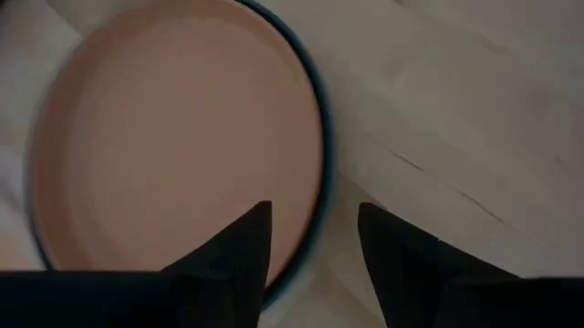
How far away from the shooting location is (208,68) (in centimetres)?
18.5

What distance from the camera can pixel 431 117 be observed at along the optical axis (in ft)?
0.487

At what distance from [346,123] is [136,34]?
0.514 ft

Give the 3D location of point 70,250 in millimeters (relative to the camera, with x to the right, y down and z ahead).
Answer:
(-149, 55, 194)

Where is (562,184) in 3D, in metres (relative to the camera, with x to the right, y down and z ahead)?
(0.121, 0.008, 0.132)

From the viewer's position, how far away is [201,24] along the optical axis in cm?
18.7

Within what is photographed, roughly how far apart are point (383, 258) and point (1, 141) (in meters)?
0.292

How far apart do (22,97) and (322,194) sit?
0.804ft

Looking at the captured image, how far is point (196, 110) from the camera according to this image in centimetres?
18.4

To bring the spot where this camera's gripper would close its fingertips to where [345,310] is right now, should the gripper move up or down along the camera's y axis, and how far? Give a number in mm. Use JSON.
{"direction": "down", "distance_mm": 54}

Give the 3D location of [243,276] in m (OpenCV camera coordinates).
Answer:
(-0.011, 0.024, 0.064)

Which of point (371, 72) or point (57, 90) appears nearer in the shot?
point (371, 72)

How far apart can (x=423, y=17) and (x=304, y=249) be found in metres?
0.136

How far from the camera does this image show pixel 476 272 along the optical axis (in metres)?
0.059

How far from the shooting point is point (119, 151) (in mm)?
196

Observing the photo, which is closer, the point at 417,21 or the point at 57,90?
the point at 417,21

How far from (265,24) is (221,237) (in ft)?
0.438

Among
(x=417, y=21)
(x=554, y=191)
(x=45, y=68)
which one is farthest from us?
(x=45, y=68)

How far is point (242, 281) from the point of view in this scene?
0.063m

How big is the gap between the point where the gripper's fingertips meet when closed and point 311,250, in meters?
0.054

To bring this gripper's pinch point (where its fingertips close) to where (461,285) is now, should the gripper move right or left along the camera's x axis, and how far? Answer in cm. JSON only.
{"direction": "right", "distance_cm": 2.0}

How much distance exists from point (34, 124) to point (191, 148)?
0.451 feet

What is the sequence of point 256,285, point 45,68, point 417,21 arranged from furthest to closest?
point 45,68, point 417,21, point 256,285

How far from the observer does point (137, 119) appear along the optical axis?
0.195m

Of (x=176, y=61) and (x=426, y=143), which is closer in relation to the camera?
(x=426, y=143)

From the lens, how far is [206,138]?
180 millimetres

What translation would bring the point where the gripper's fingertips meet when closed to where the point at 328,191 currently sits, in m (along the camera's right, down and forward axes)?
(0.008, -0.006, 0.046)
